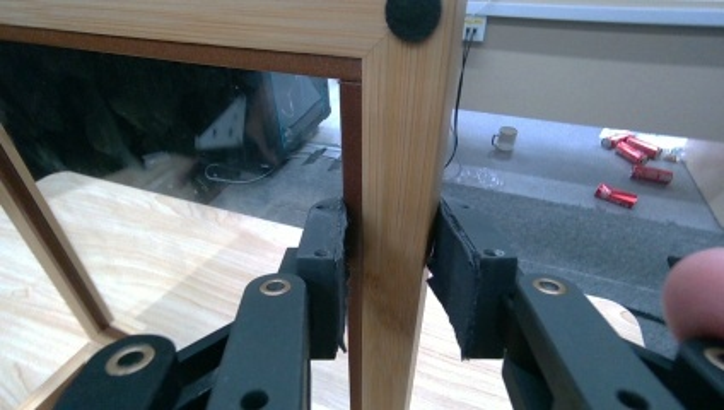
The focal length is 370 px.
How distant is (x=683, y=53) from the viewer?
1151 mm

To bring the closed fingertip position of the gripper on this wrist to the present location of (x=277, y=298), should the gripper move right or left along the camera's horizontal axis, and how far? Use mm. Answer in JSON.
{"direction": "left", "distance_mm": 24}

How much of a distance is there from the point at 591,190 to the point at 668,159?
51.3 centimetres

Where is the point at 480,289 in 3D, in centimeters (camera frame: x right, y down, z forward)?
(2.5, 1.7, 7.8)

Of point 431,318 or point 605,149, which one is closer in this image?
point 431,318

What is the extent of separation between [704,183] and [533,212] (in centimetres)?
78.1

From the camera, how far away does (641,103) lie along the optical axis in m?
1.27

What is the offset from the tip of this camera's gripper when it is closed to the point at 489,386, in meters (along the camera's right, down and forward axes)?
(0.096, 0.139, 0.188)

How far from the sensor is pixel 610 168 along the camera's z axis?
1.71m

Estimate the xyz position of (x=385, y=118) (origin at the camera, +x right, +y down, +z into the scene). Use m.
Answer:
(0.006, -0.020, 0.083)

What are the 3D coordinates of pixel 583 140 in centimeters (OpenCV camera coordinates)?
(114.9, -33.6, 190.0)

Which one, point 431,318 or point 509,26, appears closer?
point 431,318

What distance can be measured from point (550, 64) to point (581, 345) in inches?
58.47

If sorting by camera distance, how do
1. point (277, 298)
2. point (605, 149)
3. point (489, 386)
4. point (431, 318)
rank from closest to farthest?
point (277, 298), point (489, 386), point (431, 318), point (605, 149)

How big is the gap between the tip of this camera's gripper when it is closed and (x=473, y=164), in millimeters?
1765

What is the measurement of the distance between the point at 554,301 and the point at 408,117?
0.154 feet

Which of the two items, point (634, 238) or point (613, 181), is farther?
point (613, 181)

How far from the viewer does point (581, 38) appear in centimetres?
121.7

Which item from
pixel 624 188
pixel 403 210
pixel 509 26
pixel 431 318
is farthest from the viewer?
pixel 624 188

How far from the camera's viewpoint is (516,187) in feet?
5.36

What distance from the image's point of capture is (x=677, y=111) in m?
1.25

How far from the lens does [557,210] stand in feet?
4.91

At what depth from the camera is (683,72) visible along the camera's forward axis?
3.870 feet

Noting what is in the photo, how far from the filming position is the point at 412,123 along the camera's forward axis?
82mm

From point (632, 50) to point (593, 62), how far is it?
10.9cm

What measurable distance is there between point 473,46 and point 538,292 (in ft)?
4.80

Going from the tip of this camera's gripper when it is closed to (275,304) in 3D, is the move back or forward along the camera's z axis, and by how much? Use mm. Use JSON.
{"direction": "back", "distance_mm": 46}
